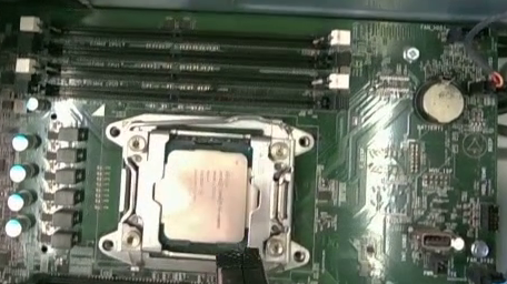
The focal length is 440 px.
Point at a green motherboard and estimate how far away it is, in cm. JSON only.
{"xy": [394, 172], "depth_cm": 21.7}
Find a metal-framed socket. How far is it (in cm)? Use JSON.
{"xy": [125, 194], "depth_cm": 21.3}
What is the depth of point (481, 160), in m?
0.217
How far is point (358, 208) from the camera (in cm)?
21.6
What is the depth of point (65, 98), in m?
0.222
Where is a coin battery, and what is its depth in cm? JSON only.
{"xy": [438, 101], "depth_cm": 21.3}
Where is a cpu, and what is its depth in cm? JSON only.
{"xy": [207, 194], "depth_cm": 21.0}
